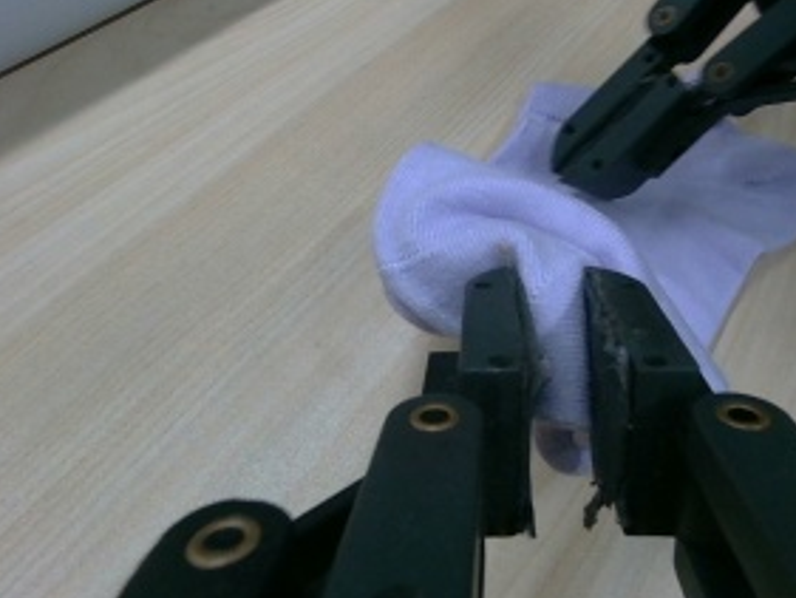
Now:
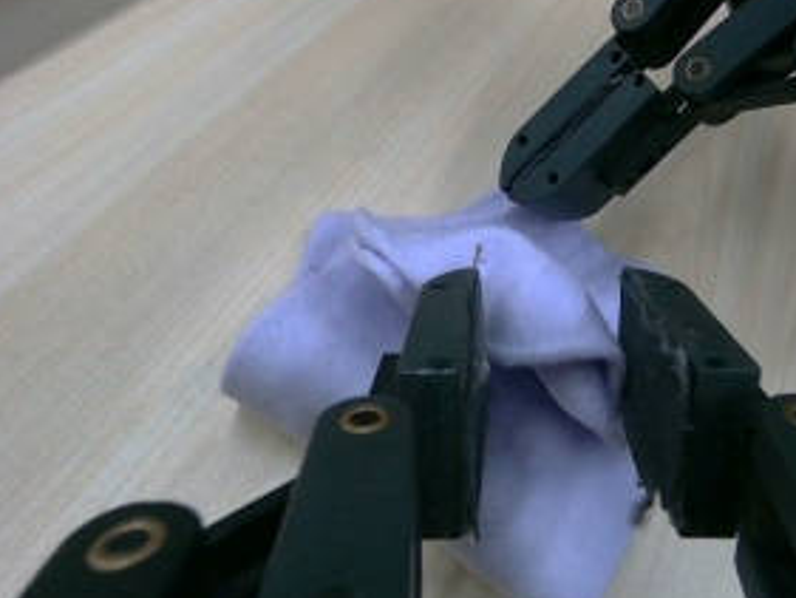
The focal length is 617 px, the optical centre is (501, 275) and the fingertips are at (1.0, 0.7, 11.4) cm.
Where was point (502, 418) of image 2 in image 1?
[632, 208]
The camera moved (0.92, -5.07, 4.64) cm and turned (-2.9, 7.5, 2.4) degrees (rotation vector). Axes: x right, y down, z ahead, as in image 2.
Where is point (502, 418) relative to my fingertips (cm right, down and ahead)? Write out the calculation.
Same point in image 1: (632, 208)
Lens distortion: small
With the camera's turn undone = (632, 208) rotated by (2.9, -7.5, -2.4) degrees = (547, 174)
Shift in y = 174 − 418 = -244 px
Pixels from centre = 174 − 275 = -101 px
Depth = (focal length × move down − pixels from centre × move ahead) ÷ shift = (617 × (-5.07) − (-101) × 4.64) ÷ (-244) = (-3128.19 − (-468.64)) ÷ (-244) = -2659.55 ÷ (-244) = 10.9 cm
Right of the camera = (x − centre x) × depth ÷ focal length = (502 − 501) × 10.9 ÷ 617 = 0.0 cm
Down from the camera = (y − centre y) × depth ÷ focal length = (418 − 275) × 10.9 ÷ 617 = 2.5 cm
From the fingertips = (right, down, depth) − fingertips = (0.0, 2.5, 10.9) − (1.0, 0.7, 11.4) = (-1.0, 1.8, -0.5) cm
Is that point where the fingertips would close? maybe
